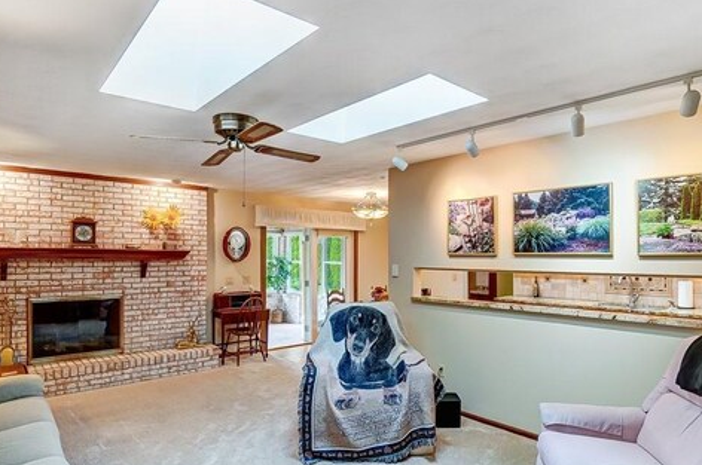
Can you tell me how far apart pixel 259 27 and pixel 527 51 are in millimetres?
1251

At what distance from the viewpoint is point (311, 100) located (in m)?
2.67

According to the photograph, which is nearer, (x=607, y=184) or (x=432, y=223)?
(x=607, y=184)

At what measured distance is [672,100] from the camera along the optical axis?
2.60 m

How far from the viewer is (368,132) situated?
3415mm

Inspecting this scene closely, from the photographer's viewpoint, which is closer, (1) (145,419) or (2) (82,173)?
(1) (145,419)

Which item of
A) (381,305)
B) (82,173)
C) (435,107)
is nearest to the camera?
(435,107)

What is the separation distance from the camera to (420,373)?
10.5 ft

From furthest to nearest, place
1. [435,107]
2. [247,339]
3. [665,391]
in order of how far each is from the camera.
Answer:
[247,339] → [435,107] → [665,391]

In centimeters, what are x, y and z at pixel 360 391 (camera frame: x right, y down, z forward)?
(8, 116, 316)

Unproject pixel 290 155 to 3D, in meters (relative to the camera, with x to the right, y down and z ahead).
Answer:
(-0.38, -0.49, 2.88)

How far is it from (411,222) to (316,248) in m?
3.01

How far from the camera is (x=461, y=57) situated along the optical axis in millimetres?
2079

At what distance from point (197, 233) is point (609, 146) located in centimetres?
496

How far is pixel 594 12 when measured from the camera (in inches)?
65.9

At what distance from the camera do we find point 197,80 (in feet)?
8.84

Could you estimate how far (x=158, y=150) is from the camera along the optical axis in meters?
3.97

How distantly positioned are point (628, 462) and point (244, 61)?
277cm

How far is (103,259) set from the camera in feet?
17.4

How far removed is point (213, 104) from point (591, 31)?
205 cm

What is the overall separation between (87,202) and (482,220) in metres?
4.45

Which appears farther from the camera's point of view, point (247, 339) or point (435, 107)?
point (247, 339)

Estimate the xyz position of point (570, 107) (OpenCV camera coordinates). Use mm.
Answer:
(1352, -765, 2683)
